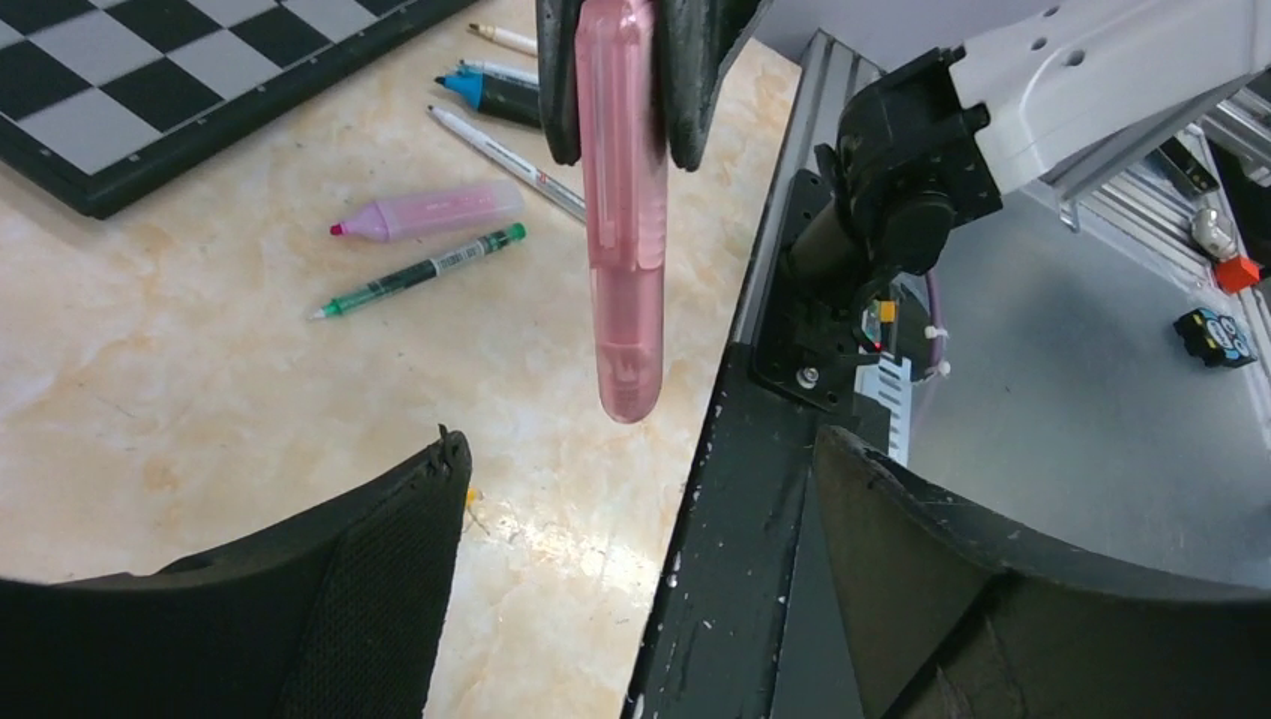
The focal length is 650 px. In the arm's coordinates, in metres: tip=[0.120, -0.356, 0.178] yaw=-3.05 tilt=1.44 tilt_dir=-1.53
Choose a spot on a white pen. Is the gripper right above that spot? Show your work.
White pen: at (522, 171)
Spot straight below the gripper: (508, 594)
Offset right in the picture ~ -0.022 m, ignoring height (the point only appears right of the landing spot because of the viewpoint)
Offset up in the picture ~ 0.236 m
Picture right, in the arm's axes = (cos(yaw), sin(yaw)) = (cos(-3.05), sin(-3.05)) = (-0.996, -0.091)
Picture up, in the arm's axes = (-sin(yaw), cos(yaw)) = (0.091, -0.996)
Move = offset right * picture right + offset up * picture up = -0.022 * (-0.996, -0.091) + 0.236 * (0.091, -0.996) = (0.043, -0.233) m
Goal = tip + move = (0.120, -0.356) + (0.043, -0.233) = (0.163, -0.589) m
Length of the move = sqrt(0.043**2 + (-0.233)**2) = 0.237 m
Lined up (within 0.02 m)? 0.237 >= 0.02, so no
